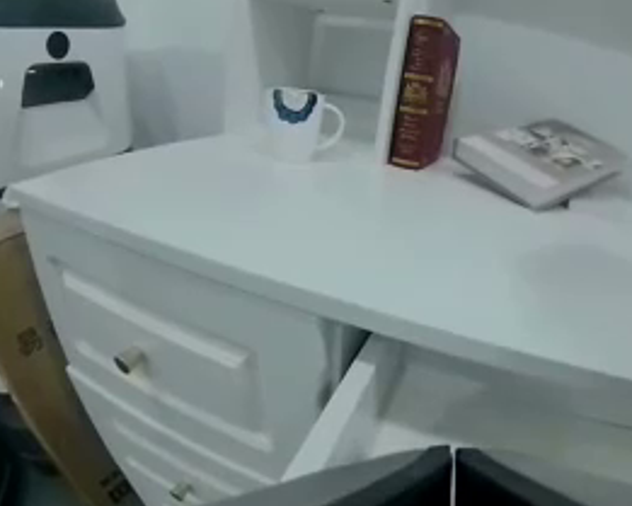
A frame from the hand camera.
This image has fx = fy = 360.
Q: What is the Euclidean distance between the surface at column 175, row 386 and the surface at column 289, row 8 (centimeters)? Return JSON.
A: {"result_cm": 66.4}
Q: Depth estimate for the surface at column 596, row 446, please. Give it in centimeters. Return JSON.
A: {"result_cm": 23.0}
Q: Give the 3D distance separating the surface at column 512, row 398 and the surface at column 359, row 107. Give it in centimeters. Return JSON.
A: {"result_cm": 65.9}
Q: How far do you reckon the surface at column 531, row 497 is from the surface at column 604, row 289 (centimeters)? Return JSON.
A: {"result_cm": 25.6}
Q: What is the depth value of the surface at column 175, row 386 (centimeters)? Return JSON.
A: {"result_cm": 35.0}
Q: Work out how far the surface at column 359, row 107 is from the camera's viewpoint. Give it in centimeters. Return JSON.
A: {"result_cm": 76.3}
